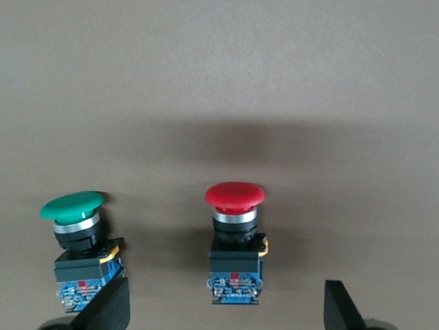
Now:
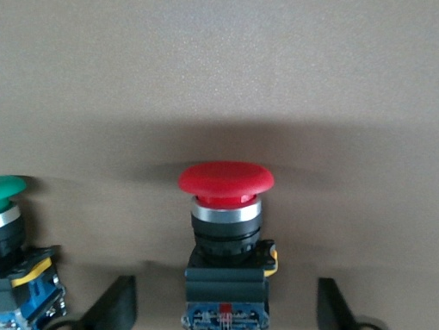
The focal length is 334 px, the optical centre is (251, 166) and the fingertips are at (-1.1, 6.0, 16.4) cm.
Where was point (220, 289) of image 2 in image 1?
[231, 264]
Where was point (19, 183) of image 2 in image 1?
[99, 198]
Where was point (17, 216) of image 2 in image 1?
[99, 219]
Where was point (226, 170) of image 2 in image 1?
[234, 190]
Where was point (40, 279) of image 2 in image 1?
[113, 259]
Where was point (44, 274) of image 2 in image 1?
[115, 256]
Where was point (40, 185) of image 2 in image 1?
[111, 198]
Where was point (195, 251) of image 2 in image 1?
[215, 240]
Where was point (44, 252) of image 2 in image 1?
[114, 241]
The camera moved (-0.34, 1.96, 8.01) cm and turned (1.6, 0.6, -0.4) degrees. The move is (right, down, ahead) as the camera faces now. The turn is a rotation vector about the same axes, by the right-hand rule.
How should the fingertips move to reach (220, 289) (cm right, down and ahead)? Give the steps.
In image 1: (231, 264)
Lens distortion: small
Without the rotation = (231, 264) rotated by (-1.6, -0.6, 0.4) degrees = (227, 274)
Parallax in y = 274 − 289 = -15 px
Pixels from centre = 274 − 166 = 108 px
Depth = (focal length × move down − pixels from centre × move ahead) ÷ parallax = (334 × 1.96 − 108 × 8.01) ÷ (-15) = (654.64 − 865.08) ÷ (-15) = -210.44 ÷ (-15) = 14.0 cm
Right of the camera = (x − centre x) × depth ÷ focal length = (220 − 251) × 14.0 ÷ 334 = -1.3 cm
Down from the camera = (y − centre y) × depth ÷ focal length = (289 − 166) × 14.0 ÷ 334 = 5.2 cm
Offset = (right, down, depth) − fingertips = (-1.3, 5.2, 14.0) − (-1.1, 6.0, 16.4) = (-0.2, -0.8, -2.4) cm
Between the fingers? maybe
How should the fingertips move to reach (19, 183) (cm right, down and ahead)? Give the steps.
In image 1: (99, 198)
Lens distortion: small
Without the rotation = (99, 198) rotated by (-1.6, -0.6, 0.4) degrees = (94, 207)
Parallax in x = 94 − 19 = 75 px
Pixels from centre = 94 − 251 = -157 px
Depth = (focal length × move right − pixels from centre × move ahead) ÷ parallax = (334 × (-0.34) − (-157) × 8.01) ÷ 75 = (-113.56 − (-1257.57)) ÷ 75 = 1144.01 ÷ 75 = 15.3 cm
Right of the camera ≈ -10.8 cm
Down from the camera ≈ 0.8 cm
Offset = (right, down, depth) − fingertips = (-10.8, 0.8, 15.3) − (-1.1, 6.0, 16.4) = (-9.7, -5.2, -1.1) cm
Between the fingers? no
